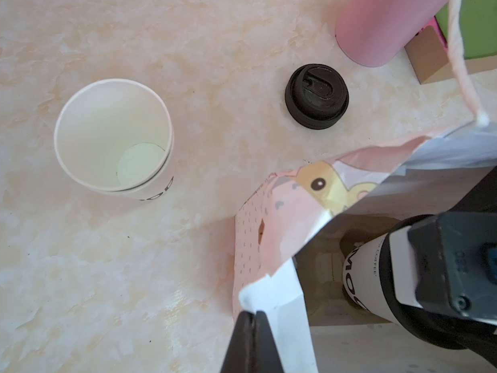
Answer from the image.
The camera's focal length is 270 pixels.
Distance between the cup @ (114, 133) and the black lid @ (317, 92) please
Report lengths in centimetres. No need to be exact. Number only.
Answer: 26
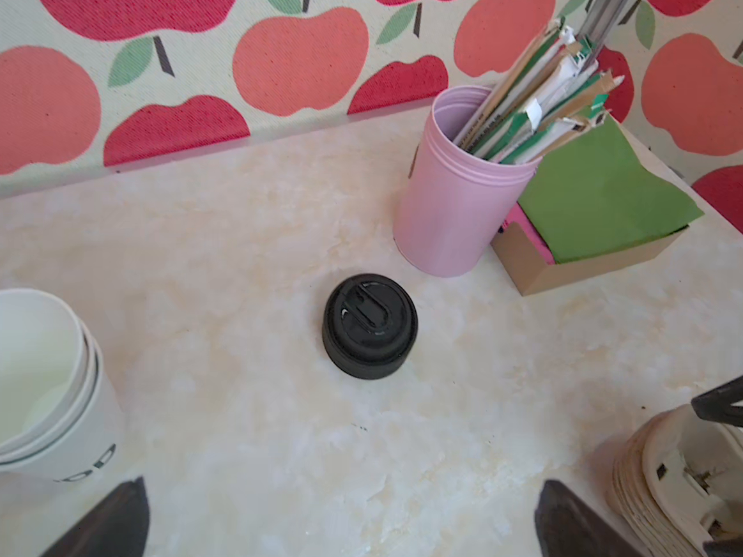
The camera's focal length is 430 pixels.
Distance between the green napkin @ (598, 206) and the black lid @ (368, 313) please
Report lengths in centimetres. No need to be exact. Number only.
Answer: 32
